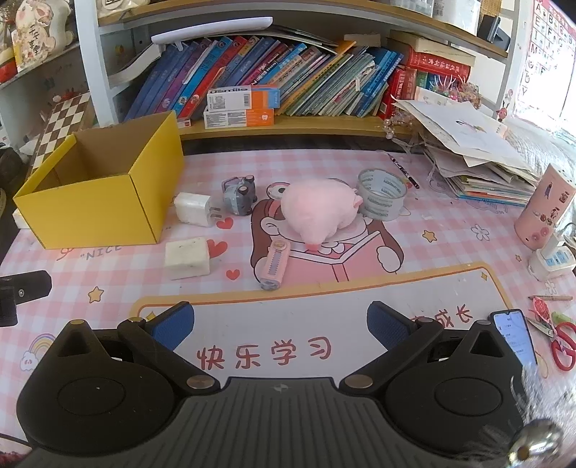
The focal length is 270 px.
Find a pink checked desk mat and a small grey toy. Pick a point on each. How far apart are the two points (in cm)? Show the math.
Pink checked desk mat: at (450, 230), depth ≈ 38.5 cm
Small grey toy: at (238, 194), depth ≈ 36.9 cm
Gap in the image plane ≈ 34.7 cm
Depth gap = 38.5 - 36.9 = 1.6 cm
Straight-line distance = sqrt(gap in the image plane^2 + depth gap^2) = sqrt(34.7^2 + 1.6^2) = 34.7 cm
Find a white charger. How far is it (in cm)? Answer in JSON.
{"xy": [193, 209], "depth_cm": 35.5}
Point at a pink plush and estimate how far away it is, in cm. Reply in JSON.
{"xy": [319, 212], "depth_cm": 31.6}
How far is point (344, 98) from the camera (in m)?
0.55
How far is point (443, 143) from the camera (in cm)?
33.4
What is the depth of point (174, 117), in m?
0.41
